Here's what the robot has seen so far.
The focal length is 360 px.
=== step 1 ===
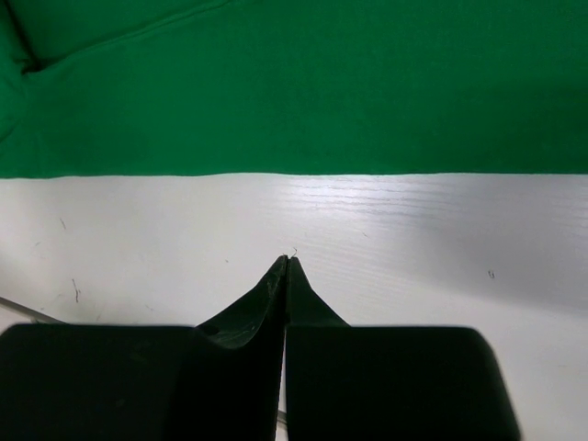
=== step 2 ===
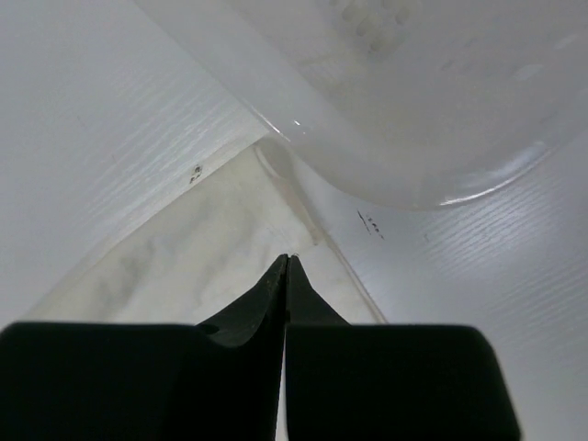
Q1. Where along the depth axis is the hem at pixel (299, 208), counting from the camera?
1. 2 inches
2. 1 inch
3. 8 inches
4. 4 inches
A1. 3. 8 inches

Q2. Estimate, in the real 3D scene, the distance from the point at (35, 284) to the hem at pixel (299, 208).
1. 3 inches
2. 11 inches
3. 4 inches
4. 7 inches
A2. 4. 7 inches

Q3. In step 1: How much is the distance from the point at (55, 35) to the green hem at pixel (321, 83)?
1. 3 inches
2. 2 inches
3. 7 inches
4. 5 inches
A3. 3. 7 inches

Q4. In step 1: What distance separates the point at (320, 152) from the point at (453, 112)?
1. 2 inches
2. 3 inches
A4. 2. 3 inches

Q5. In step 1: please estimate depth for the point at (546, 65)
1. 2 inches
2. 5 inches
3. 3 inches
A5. 2. 5 inches

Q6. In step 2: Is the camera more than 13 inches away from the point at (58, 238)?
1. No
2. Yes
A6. 1. No

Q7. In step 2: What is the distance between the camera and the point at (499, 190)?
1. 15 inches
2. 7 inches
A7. 2. 7 inches

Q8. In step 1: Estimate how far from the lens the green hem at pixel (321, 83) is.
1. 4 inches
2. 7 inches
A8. 2. 7 inches

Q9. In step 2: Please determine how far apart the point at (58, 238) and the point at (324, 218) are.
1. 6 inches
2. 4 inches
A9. 1. 6 inches

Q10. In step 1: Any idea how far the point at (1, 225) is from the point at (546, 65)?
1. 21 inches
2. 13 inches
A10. 1. 21 inches

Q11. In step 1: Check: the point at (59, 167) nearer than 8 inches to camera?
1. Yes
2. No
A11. 2. No

